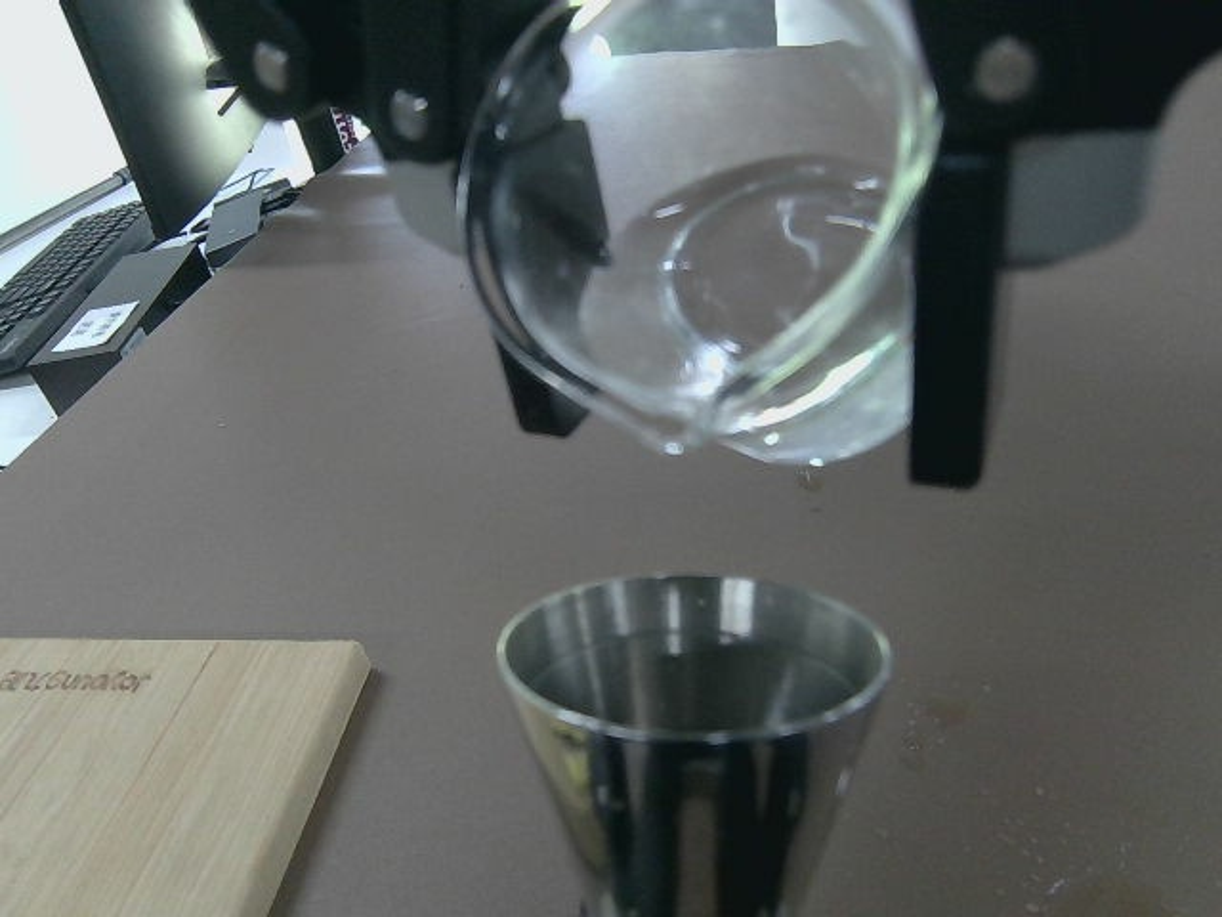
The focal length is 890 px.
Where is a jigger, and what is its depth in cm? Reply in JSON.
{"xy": [694, 707], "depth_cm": 12.9}
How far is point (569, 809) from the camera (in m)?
0.101
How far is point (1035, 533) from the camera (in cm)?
37.7
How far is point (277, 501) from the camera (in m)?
0.476
